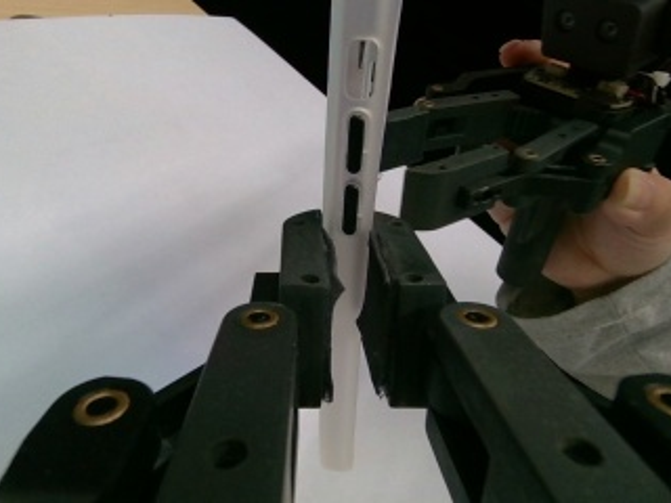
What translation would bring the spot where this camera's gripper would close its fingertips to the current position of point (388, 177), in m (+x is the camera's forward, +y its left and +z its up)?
(0.406, -0.055, 0.086)

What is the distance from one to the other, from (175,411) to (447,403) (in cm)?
4.5

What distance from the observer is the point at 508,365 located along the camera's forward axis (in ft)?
0.217

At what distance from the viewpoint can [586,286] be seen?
0.860 ft

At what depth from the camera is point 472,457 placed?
7.1cm

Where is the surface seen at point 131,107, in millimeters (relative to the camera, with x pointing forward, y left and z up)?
(355, 164, 115)

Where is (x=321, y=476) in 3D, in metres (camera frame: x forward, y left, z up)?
(0.251, 0.008, -0.125)

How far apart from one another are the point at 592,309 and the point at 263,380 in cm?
25.0

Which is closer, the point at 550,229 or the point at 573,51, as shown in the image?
the point at 573,51

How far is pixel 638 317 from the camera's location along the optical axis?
254mm

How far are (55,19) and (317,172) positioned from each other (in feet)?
0.852

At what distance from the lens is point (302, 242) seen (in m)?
0.100

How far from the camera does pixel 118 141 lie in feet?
1.066

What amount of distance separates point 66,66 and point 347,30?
352 mm

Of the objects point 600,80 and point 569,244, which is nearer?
point 600,80

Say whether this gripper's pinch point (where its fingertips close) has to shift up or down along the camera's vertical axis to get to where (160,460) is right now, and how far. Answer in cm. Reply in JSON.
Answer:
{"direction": "down", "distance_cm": 2.8}

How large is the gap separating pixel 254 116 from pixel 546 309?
313 millimetres

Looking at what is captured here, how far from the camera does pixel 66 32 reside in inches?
14.46

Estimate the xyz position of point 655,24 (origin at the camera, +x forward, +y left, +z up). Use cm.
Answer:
(18.5, -12.6, 9.0)

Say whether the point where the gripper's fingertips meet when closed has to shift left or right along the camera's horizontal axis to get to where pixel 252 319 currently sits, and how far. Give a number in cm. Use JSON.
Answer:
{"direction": "left", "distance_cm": 1.8}

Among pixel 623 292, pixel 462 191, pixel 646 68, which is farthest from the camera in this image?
pixel 623 292

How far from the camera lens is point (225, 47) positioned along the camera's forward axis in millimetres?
501

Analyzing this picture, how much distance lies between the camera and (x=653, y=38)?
0.617 feet

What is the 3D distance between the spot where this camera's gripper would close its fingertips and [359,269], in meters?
0.003

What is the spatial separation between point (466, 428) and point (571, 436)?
0.91 inches

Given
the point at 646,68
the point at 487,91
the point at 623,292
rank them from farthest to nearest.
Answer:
the point at 623,292 > the point at 487,91 > the point at 646,68

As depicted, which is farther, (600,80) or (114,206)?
(114,206)
